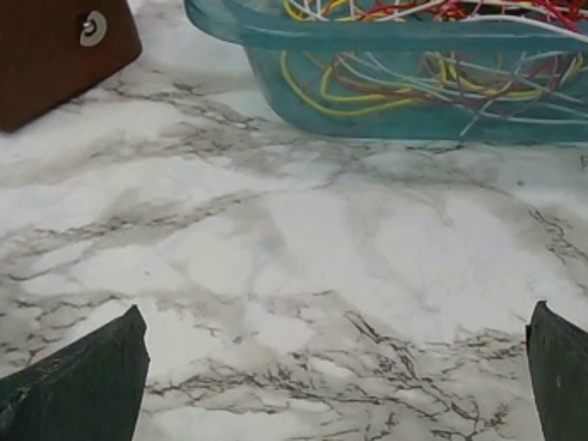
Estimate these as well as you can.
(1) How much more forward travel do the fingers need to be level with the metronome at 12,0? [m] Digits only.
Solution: 0.242
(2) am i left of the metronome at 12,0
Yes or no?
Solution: No
